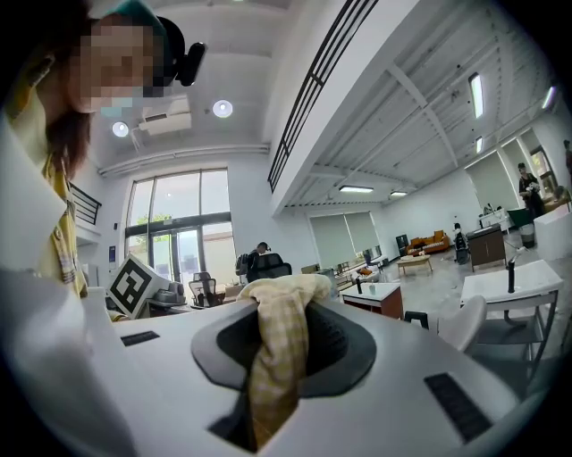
What's the distance to the spot at (214, 292) from the camera position? No need to be exact. Don't use digits. -> two hundred twenty-nine centimetres
What distance is the spot at (370, 298) from the camera at? No need to be exact. Don't use digits. -> one hundred thirteen centimetres
The spot at (217, 114) from the spot at (165, 175), distance? No need to be exact. Don't use digits. -> two hundred seventy-four centimetres
Does the camera see the spot at (217, 114) at a greater distance than the spot at (385, 175)? (Y/N) -> N
